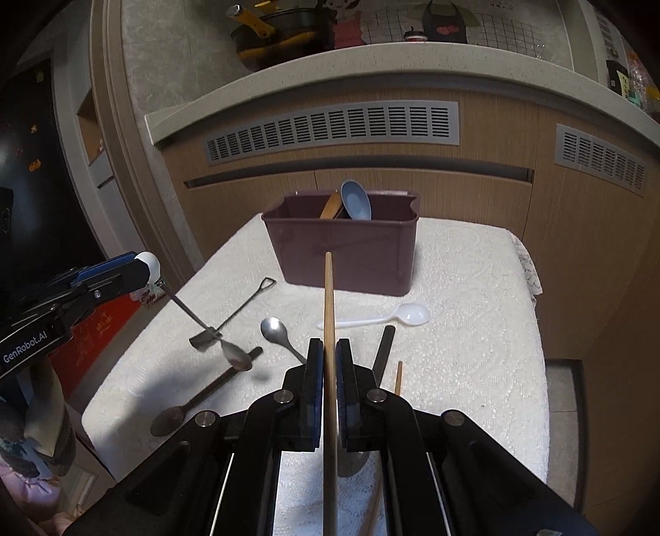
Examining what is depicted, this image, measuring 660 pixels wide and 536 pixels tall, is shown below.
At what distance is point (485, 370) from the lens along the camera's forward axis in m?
0.206

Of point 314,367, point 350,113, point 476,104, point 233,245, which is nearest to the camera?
point 314,367

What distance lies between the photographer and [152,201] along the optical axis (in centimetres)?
59.7

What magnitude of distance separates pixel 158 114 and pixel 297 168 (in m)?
0.523

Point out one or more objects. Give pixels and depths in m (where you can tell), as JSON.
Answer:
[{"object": "dark spoon", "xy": [169, 420], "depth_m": 0.207}, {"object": "metal spoon", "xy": [274, 330], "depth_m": 0.289}, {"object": "wooden chopstick", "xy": [329, 289]}, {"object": "black stick", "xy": [384, 346], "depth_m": 0.253}, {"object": "small shovel-shaped spoon", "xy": [243, 307], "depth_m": 0.337}, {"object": "cloth-covered table", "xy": [474, 330], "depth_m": 0.246}]

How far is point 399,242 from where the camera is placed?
25.8 centimetres

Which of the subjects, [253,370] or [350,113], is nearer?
[253,370]

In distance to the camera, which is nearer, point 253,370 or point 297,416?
point 297,416

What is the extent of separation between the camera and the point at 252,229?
52.3 cm

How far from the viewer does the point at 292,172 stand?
0.518 metres

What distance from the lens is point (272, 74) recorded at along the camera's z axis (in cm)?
35.2

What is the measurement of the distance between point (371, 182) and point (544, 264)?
1.367 ft

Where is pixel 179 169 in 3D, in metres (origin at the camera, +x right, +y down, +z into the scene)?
(-0.445, -0.330, 0.613)

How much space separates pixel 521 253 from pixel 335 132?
1.394ft

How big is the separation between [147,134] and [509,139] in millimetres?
896

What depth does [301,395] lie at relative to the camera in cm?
8.0

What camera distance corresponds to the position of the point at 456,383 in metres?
0.205

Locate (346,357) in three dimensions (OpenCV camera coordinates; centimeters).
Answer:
(0.7, 3.2, 10.2)
